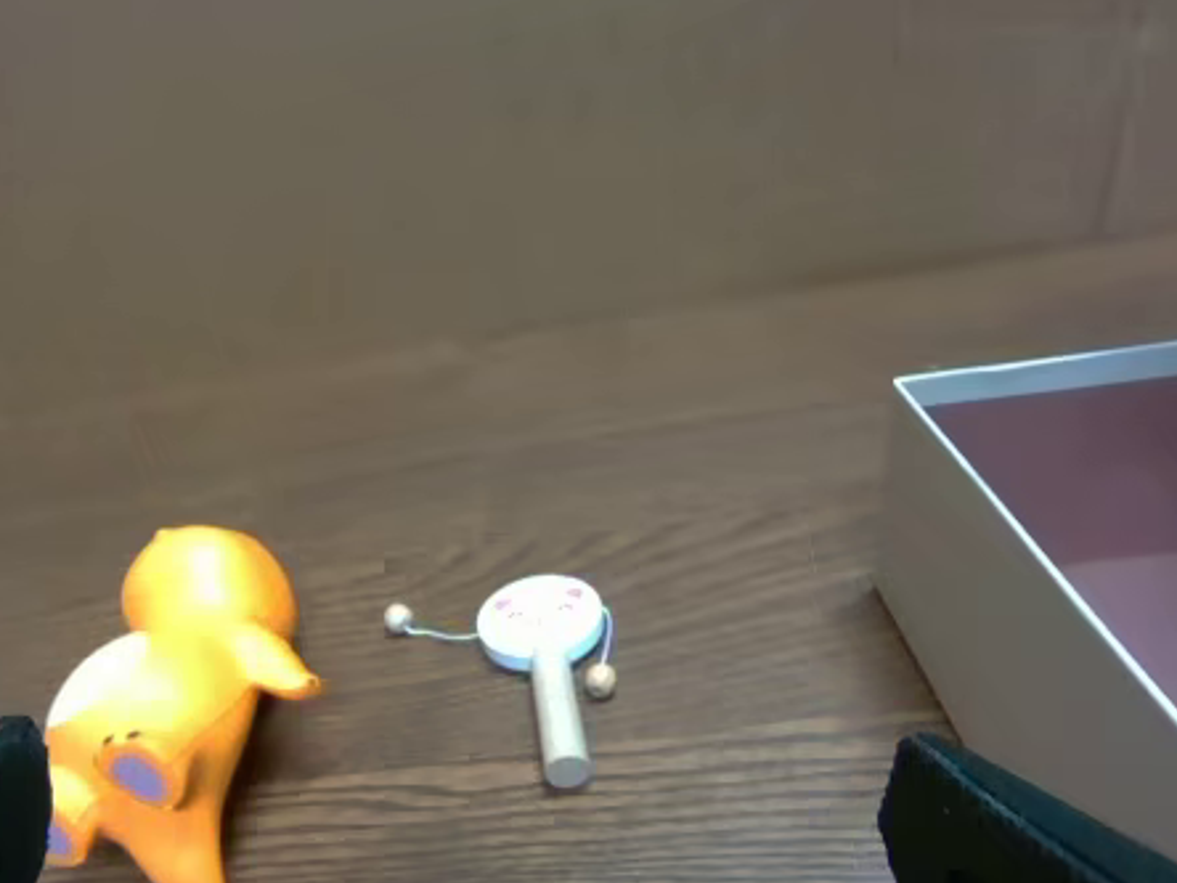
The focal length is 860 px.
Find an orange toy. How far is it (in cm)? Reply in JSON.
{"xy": [147, 725], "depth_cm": 24.2}
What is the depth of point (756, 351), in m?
0.514
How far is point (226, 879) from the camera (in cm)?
27.5
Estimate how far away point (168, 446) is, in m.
0.548
